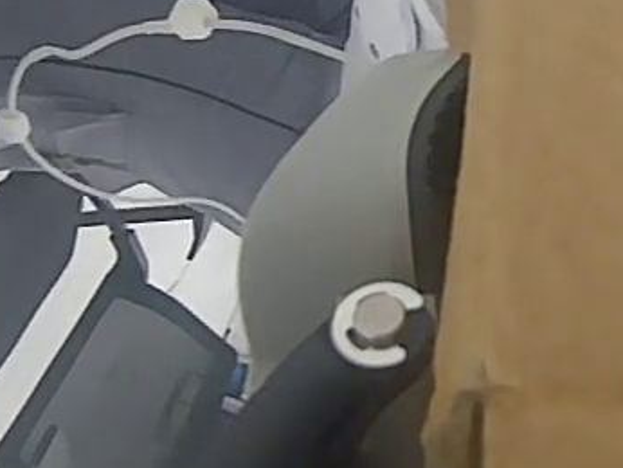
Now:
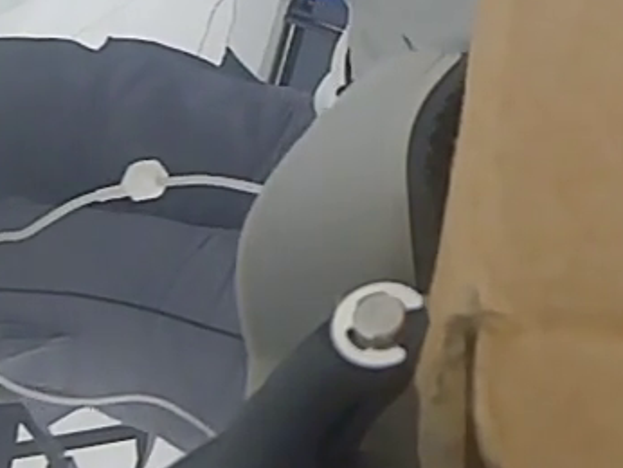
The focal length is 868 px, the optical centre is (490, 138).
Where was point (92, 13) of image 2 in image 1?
out of view
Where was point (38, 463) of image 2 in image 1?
[102, 233]
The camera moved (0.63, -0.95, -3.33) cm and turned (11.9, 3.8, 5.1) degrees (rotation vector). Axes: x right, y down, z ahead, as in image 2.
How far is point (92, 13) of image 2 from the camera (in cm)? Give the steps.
In image 1: out of view, so can't triangulate
Depth by eye ≈ 212.3 cm
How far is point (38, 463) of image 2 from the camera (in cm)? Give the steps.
In image 1: (102, 233)
Lens distortion: too large to triangulate
Depth by eye ≈ 167.4 cm
